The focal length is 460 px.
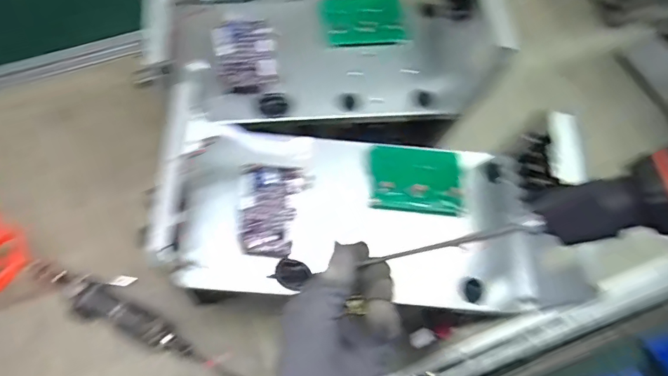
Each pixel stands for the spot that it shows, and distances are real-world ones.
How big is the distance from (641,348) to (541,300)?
28.8 cm

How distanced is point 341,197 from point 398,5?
259 mm

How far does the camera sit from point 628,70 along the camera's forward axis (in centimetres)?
89.5

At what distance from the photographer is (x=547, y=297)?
19.46 inches

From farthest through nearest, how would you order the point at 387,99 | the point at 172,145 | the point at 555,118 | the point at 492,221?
the point at 387,99, the point at 492,221, the point at 555,118, the point at 172,145

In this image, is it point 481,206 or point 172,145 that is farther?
point 481,206

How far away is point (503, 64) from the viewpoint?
50.7 cm

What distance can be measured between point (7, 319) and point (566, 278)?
644 mm

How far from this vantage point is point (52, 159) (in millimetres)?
677

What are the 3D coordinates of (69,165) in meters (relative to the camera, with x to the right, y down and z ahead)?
(-0.426, -0.036, 0.682)

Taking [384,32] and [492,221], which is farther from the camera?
[384,32]

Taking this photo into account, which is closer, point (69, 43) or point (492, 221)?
point (492, 221)

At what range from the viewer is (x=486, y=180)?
550mm

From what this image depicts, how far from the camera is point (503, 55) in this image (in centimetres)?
50.2

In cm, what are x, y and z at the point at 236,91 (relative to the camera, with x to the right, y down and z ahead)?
(-11.8, -11.5, 53.2)

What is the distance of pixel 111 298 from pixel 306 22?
0.448 m

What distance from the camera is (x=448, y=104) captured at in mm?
577

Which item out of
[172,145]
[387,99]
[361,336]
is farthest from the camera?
[387,99]

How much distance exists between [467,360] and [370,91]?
381 millimetres

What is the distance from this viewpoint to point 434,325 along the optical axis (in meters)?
0.598

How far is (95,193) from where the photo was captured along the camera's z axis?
667 millimetres

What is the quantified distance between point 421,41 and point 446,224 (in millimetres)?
234

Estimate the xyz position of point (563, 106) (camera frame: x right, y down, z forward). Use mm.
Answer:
(393, -145, 878)
